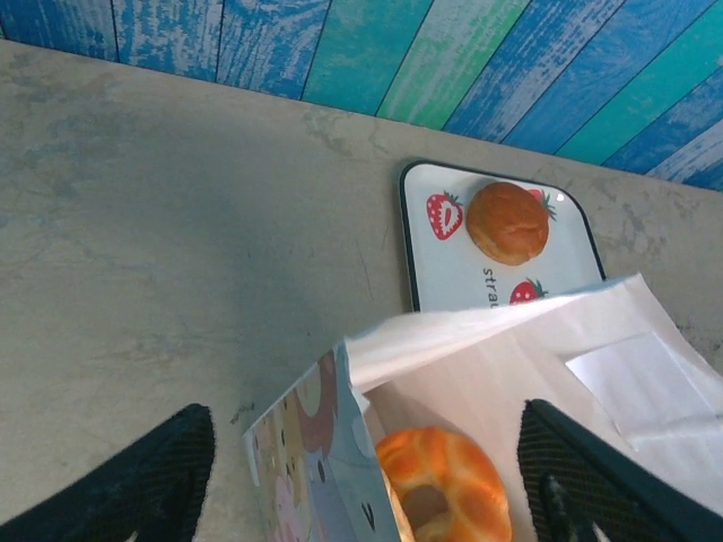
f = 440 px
What translation, in m, carries the fingertip point onto the round bun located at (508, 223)? Express it along the camera axes: x right, y down, z forward. [0.152, -0.084, 0.368]
